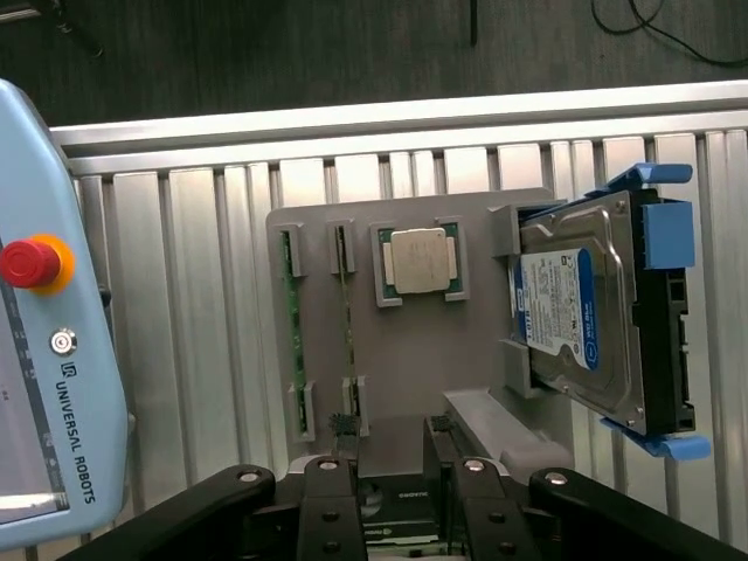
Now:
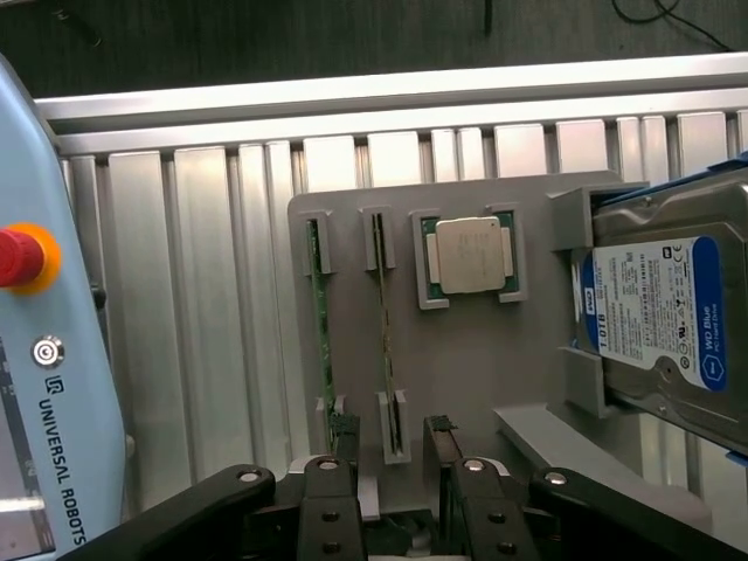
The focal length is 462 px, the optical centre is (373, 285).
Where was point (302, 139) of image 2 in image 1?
[278, 161]
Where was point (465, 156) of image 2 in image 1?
[419, 174]
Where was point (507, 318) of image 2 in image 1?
[454, 314]
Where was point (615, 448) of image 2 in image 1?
[545, 426]
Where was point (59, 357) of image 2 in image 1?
[72, 346]
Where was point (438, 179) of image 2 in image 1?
[395, 195]
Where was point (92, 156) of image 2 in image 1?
[99, 175]
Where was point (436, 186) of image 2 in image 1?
[391, 202]
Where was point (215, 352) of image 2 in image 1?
[204, 343]
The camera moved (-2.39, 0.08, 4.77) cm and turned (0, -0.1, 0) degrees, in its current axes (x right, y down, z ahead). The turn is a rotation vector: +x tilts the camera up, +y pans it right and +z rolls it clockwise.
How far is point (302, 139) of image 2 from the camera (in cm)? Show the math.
In image 1: (278, 161)
Lens distortion: small
Without the rotation = (278, 161) rotated by (0, 0.1, 0) degrees = (279, 161)
Parallax in x = 279 − 302 = -23 px
Pixels from centre = 279 − 373 = -94 px
Depth = (focal length × move right − pixels from centre × move ahead) ÷ parallax = (462 × (-2.39) − (-94) × 4.77) ÷ (-23) = (-1104.18 − (-448.38)) ÷ (-23) = -655.8 ÷ (-23) = 28.5 cm
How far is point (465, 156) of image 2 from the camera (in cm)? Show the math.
In image 1: (419, 174)
Lens distortion: small
Without the rotation = (419, 174) rotated by (0, 0.1, 0) degrees = (420, 174)
Parallax in x = 420 − 465 = -45 px
Pixels from centre = 420 − 373 = 47 px
Depth = (focal length × move right − pixels from centre × move ahead) ÷ parallax = (462 × (-2.39) − 47 × 4.77) ÷ (-45) = (-1104.18 − 224.19) ÷ (-45) = -1328.37 ÷ (-45) = 29.5 cm
